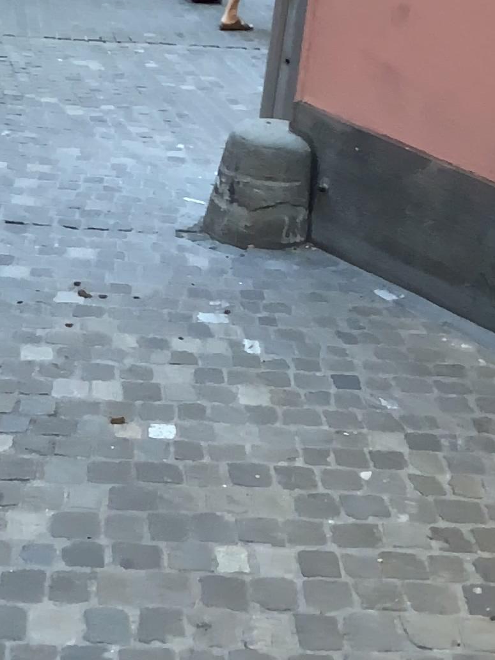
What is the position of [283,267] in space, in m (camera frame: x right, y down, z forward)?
(0.13, -0.22, 3.57)

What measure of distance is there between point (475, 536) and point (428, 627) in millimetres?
342

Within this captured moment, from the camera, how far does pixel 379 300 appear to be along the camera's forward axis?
3375 mm

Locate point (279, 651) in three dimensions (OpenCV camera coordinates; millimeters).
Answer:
(53, 560, 1820)

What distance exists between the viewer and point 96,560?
6.55 feet

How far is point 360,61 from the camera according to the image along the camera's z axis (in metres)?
3.42

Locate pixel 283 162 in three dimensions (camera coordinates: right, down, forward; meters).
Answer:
(0.13, -0.61, 3.68)

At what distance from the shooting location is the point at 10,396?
2.52 metres

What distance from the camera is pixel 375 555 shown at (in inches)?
83.3

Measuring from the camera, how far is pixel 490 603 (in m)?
2.01

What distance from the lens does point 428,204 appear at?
332 cm

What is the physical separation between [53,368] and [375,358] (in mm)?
928

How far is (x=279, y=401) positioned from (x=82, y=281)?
91cm

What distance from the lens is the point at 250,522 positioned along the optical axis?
2175 mm

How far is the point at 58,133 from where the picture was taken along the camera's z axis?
4684mm
